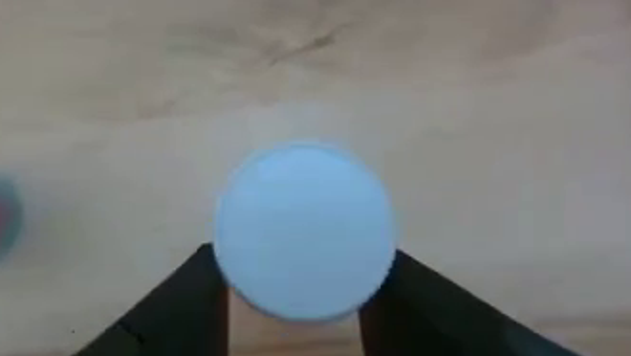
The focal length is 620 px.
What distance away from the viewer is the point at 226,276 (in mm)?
83

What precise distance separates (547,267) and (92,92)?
12.0cm

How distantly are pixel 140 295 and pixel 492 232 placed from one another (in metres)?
0.086

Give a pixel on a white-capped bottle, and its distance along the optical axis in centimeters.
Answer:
(306, 228), 8.6 centimeters

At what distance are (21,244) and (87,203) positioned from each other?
1.9 centimetres

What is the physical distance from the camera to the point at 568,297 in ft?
0.515

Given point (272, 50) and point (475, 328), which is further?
point (272, 50)

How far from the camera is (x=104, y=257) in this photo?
0.478ft

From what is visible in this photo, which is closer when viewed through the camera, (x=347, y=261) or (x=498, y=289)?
(x=347, y=261)

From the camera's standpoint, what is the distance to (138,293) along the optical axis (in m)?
0.145

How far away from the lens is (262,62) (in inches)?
6.17

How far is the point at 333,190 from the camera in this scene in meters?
0.088

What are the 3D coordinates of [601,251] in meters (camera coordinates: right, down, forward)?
(0.068, 0.018, 0.160)

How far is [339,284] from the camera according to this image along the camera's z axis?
0.277ft

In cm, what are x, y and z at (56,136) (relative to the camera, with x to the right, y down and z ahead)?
(-6.5, -1.0, 14.8)

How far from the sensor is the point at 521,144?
161mm

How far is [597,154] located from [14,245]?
0.146 meters

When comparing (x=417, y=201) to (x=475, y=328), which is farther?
(x=417, y=201)
